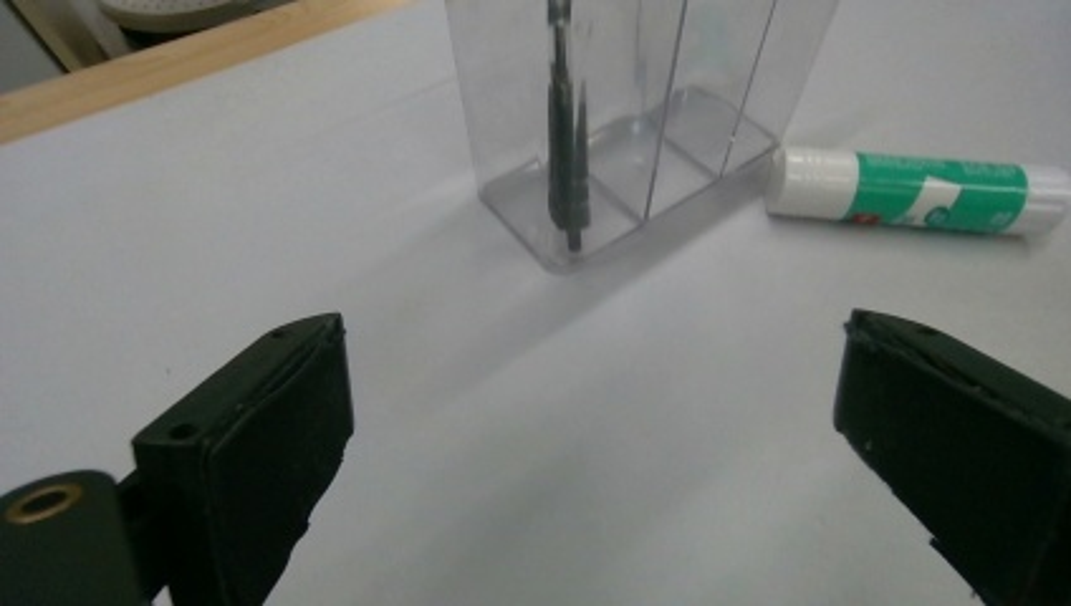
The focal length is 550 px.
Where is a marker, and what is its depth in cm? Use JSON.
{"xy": [834, 185], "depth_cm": 19.7}
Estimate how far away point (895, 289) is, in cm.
19.5
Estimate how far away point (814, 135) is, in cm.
24.7
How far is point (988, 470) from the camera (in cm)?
6.6
